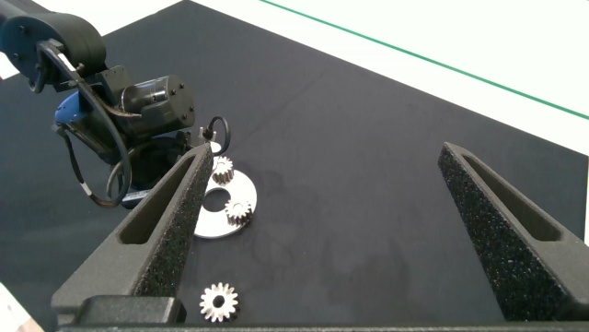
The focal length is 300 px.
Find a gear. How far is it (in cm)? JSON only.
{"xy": [219, 302], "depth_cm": 41.5}
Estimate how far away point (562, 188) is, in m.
0.561
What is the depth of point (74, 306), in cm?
6.1
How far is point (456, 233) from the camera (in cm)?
50.1
